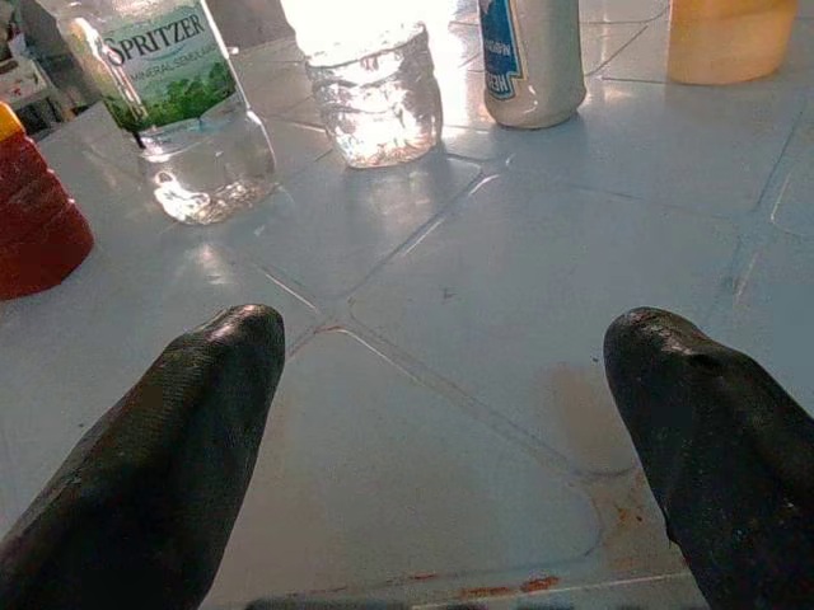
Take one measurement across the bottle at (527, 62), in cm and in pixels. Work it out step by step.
True span ≈ 4.7 cm
Opposite edges: (485, 65), (580, 60)
Apparent span = √((580 − 485)² + (65 − 60)²) = 95 px
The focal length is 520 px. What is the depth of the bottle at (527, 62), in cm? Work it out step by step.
Distance = focal length × true span / apparent span = 520 × 4.7 / 95 = 25.7 cm
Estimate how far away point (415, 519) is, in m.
0.111
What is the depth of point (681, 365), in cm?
7.6
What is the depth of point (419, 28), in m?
0.233
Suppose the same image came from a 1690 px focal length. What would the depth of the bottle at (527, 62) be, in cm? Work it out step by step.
Distance = focal length × true span / apparent span = 1690 × 4.7 / 95 = 83.6 cm
